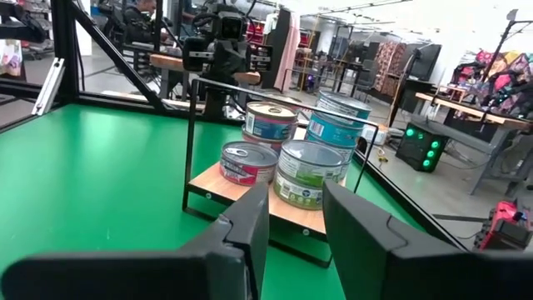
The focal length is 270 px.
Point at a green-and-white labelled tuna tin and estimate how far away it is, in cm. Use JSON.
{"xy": [310, 162], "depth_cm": 33.0}
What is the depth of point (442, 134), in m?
3.37
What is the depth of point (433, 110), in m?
3.52
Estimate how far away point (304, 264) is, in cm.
31.4
